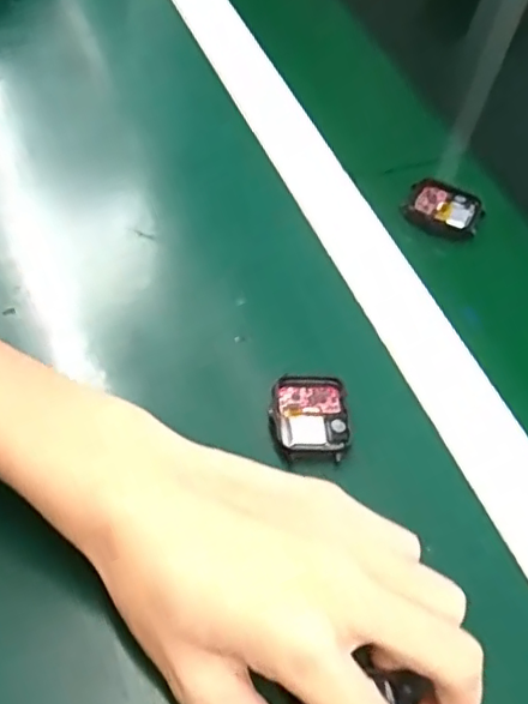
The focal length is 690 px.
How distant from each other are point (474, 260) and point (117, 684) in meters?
0.945

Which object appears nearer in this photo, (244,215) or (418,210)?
(418,210)

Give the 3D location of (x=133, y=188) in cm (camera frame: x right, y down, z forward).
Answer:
(-11.7, -14.4, 62.5)

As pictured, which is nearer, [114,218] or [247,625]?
[247,625]

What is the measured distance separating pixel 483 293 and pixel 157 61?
69.6 cm

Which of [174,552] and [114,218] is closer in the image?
[174,552]

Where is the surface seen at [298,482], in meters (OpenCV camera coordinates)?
(0.013, 0.052, 0.265)

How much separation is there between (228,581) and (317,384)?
14.3 cm

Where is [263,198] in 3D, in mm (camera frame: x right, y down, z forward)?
(-1, -144, 670)

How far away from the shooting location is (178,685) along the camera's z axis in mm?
229

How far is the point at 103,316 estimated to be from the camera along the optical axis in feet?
2.262

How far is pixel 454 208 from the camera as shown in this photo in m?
0.444

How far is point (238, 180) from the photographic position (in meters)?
0.653

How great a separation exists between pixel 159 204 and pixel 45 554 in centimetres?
42.7

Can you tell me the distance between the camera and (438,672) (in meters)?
0.223

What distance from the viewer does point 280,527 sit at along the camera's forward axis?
238 millimetres

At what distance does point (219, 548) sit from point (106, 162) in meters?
0.451

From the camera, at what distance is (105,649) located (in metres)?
0.264

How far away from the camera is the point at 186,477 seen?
24.9 cm

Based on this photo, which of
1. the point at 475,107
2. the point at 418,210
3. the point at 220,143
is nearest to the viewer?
the point at 418,210

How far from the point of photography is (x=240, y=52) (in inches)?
30.27

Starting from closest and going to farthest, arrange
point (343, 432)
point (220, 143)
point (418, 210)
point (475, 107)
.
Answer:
point (343, 432) < point (418, 210) < point (220, 143) < point (475, 107)

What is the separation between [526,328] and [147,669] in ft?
3.140
